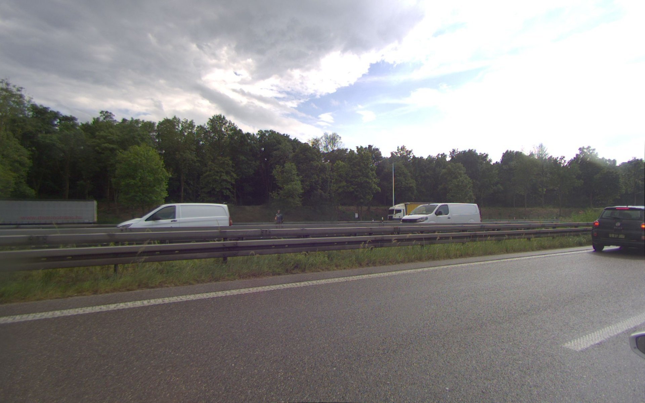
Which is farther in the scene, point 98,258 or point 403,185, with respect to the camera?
point 403,185

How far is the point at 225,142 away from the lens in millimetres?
68006

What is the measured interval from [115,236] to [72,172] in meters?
92.1

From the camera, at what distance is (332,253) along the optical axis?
8.31 metres

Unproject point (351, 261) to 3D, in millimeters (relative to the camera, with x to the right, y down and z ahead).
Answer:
(641, 1348, 8108)

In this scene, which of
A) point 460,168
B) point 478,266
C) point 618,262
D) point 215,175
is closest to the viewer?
point 478,266

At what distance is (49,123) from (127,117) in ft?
40.2

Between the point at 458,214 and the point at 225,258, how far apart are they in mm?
14813

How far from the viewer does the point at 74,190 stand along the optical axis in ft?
223

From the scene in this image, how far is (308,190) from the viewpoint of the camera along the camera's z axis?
6228 centimetres

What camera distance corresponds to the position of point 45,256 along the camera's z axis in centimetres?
541

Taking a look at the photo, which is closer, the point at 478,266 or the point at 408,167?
the point at 478,266

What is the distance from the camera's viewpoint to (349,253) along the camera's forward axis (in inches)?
337

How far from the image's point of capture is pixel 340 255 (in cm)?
828

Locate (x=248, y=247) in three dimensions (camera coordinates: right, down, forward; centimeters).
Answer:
(-164, 89, 704)

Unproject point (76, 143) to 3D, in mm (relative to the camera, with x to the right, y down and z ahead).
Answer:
(-41271, -9563, 54826)

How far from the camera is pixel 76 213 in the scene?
43.1 m

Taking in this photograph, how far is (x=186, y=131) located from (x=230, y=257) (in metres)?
62.5

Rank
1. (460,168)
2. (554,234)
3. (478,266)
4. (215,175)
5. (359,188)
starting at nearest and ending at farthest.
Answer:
(478,266) < (554,234) < (359,188) < (215,175) < (460,168)

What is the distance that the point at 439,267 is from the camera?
25.7ft

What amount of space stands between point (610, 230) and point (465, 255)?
603 cm

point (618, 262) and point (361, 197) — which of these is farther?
point (361, 197)

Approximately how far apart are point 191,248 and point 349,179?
3809cm
